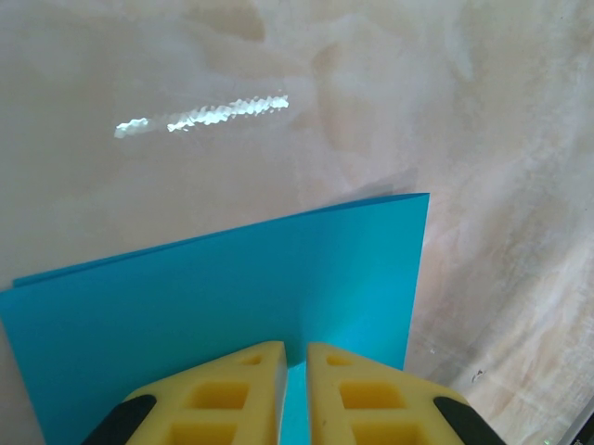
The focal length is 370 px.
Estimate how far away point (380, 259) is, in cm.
10.2
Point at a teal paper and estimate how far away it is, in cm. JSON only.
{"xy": [102, 328], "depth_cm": 6.4}
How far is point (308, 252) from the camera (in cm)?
8.6
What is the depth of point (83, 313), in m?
0.062
